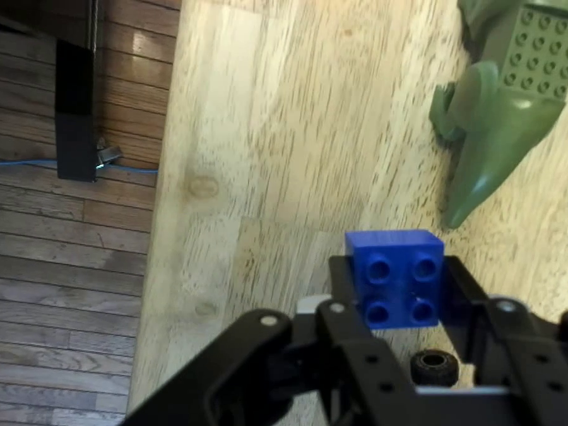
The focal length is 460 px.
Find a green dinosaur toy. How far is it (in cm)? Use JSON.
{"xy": [505, 133], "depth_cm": 20.6}
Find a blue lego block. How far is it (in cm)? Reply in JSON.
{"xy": [397, 278], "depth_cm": 16.0}
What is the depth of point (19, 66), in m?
1.02
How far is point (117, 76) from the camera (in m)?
1.06
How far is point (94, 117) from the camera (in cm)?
97.1
